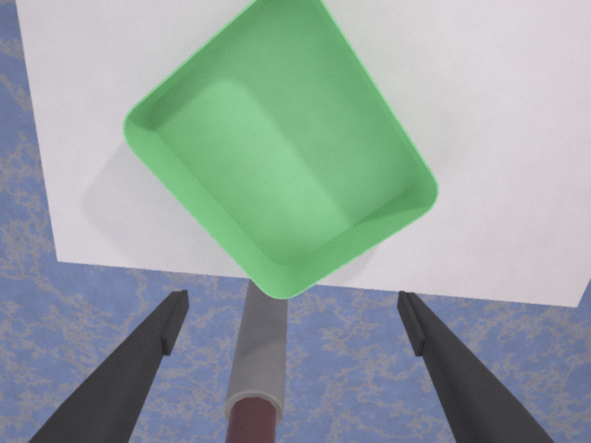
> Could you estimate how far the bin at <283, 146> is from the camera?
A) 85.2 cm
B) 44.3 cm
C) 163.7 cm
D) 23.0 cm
B
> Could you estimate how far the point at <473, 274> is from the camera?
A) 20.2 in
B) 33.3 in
A
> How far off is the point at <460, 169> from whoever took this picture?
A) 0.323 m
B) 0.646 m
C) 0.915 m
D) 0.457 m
D
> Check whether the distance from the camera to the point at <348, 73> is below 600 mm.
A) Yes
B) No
A
